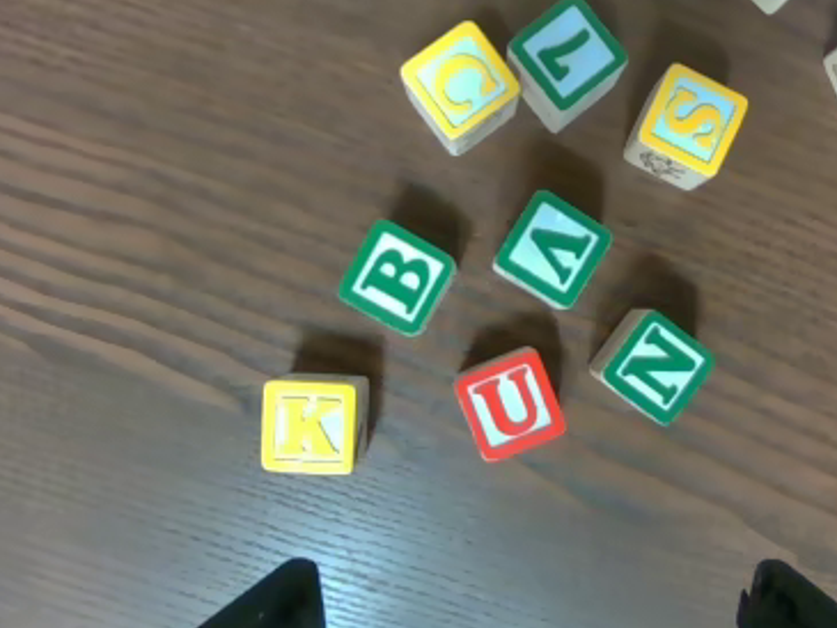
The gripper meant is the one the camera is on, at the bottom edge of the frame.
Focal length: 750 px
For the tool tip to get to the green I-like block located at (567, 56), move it 1.3 cm to the right, 4.8 cm up and 19.2 cm forward.
